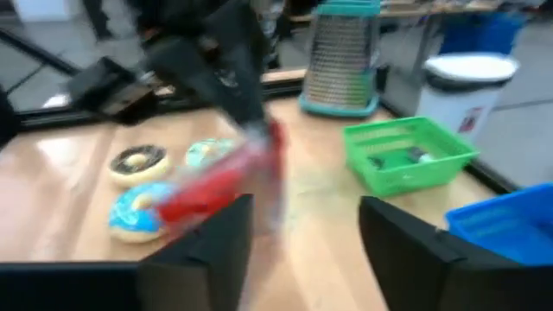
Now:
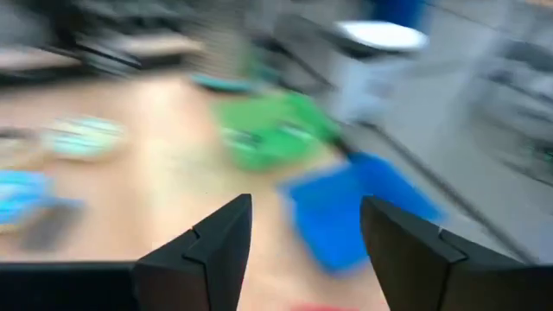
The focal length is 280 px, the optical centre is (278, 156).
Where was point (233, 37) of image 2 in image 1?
[355, 64]
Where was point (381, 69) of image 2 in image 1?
[477, 104]
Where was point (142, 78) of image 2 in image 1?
hidden
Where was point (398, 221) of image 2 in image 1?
on the gripper
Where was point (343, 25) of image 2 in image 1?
[431, 60]
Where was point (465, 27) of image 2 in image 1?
out of view
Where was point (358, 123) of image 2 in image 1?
hidden
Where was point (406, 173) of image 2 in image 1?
hidden
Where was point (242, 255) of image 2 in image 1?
on the gripper
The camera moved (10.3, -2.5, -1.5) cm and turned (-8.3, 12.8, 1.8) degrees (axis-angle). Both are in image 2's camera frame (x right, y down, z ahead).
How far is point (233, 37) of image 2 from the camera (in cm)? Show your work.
In image 1: (355, 64)
Lens distortion: small
With the camera's turn undone = (355, 64) rotated by (8.3, -12.8, -1.8) degrees = (290, 19)
Disparity in x = 290 - 233 = 57 px
Pixels from centre = 290 - 278 = 12 px
Depth = (focal length * move right - pixels from centre * move ahead) / disparity = (280 * 10.3 - 12 * (-1.5)) / 57 = (2884 - (-18)) / 57 = 2902 / 57 = 50.9 cm
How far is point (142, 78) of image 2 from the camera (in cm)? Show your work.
In image 1: hidden, so can't triangulate
Depth ≈ 57.4 cm
